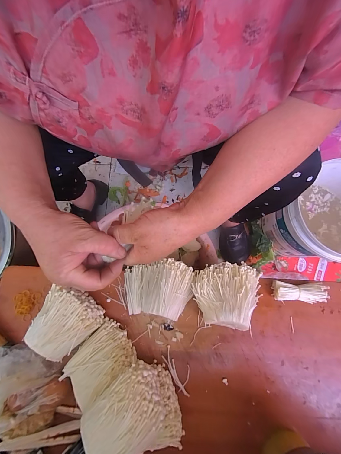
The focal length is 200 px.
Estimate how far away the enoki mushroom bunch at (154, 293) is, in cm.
40.4
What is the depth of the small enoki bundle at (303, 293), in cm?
42.8
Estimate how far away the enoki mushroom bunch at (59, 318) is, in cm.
38.2
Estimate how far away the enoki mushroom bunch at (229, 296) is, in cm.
39.9
